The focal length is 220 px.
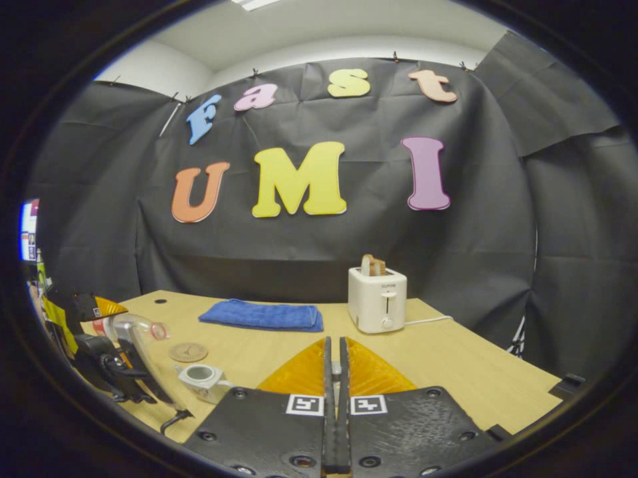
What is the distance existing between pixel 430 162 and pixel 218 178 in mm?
881

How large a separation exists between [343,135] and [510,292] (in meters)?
0.961

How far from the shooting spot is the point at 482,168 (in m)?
0.620

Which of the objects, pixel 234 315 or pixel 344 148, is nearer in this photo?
pixel 234 315

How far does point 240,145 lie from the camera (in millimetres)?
889

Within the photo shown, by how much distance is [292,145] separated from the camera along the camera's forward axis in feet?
2.714

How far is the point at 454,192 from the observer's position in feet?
2.184

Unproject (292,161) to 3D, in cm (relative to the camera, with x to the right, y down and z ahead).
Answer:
(-10.9, -35.3, 82.7)

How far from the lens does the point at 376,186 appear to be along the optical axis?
2.421 feet

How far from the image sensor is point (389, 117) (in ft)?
2.414

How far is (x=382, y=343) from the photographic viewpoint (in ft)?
1.457

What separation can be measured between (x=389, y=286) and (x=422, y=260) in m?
0.310

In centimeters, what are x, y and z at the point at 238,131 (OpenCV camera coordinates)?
(-39.4, -59.9, 89.8)

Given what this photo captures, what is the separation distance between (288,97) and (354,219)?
778 mm

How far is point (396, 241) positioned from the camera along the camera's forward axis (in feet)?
2.384

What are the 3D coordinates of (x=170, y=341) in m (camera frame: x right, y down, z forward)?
(-0.389, 0.281, 0.401)

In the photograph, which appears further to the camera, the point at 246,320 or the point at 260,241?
the point at 260,241

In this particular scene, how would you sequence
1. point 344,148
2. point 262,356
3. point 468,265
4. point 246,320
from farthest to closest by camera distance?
point 344,148
point 468,265
point 246,320
point 262,356

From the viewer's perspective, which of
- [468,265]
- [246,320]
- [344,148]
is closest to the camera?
[246,320]

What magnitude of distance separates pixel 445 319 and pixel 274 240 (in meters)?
0.671

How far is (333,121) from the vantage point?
0.800 meters

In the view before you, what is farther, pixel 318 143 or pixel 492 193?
pixel 318 143

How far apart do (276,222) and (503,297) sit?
37.50 inches
